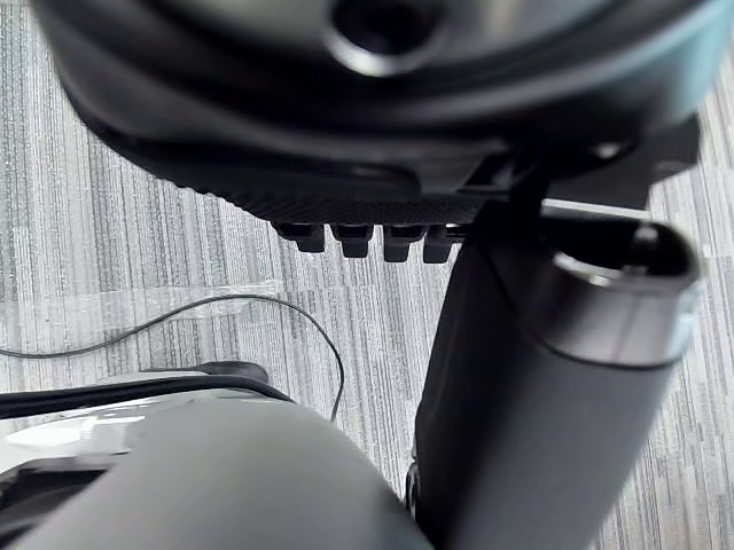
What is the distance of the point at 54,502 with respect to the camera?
113mm

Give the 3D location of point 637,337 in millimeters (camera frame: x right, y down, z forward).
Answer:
(30, 5, 41)

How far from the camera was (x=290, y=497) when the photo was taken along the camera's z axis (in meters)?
0.061

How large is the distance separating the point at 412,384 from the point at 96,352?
1.754ft

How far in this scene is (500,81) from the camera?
0.134 ft

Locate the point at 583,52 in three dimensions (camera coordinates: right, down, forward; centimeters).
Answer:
(2.2, -2.7, 3.8)

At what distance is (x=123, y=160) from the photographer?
563 millimetres

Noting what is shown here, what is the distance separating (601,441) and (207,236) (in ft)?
2.129

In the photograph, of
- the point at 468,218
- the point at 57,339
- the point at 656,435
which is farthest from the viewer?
the point at 656,435

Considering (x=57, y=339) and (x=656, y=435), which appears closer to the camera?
(x=57, y=339)

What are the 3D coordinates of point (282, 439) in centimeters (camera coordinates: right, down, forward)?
(-2.1, 3.0, 7.2)

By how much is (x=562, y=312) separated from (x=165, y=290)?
0.649 metres

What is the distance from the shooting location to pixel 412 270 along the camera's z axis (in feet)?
2.292

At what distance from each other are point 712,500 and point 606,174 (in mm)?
1395

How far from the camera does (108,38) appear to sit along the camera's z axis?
3.8 centimetres

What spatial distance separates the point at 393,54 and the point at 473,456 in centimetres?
5.7

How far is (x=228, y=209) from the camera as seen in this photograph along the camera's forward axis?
1.979 ft

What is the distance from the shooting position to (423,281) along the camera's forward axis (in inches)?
27.72

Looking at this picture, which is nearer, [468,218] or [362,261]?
[468,218]

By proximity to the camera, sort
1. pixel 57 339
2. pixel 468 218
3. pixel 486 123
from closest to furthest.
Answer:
1. pixel 486 123
2. pixel 468 218
3. pixel 57 339

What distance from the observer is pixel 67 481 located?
0.418 feet

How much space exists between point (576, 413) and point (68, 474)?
18.2 centimetres

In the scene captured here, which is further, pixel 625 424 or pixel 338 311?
pixel 338 311
